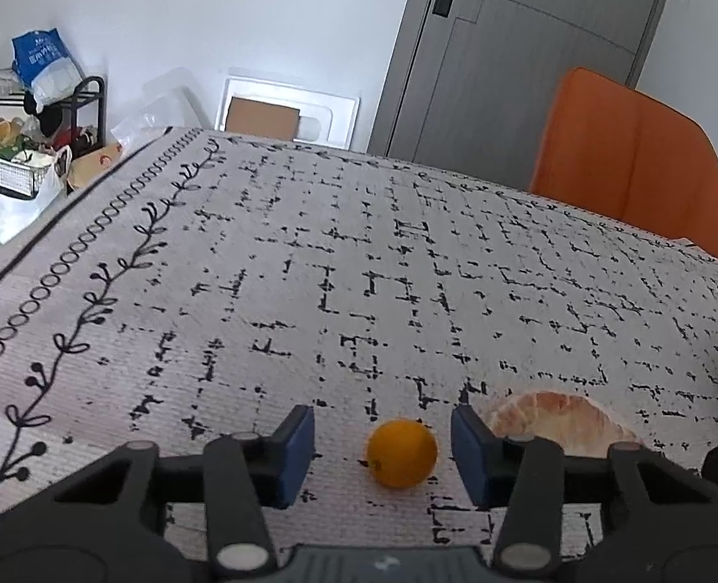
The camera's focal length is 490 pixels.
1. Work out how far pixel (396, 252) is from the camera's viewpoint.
Approximately 299 millimetres.
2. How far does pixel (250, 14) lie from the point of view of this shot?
Approximately 1369 millimetres.
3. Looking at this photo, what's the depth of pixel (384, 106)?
Approximately 1542 millimetres.
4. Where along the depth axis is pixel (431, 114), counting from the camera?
Approximately 1558 millimetres.
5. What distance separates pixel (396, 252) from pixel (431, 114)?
Approximately 1404 millimetres.
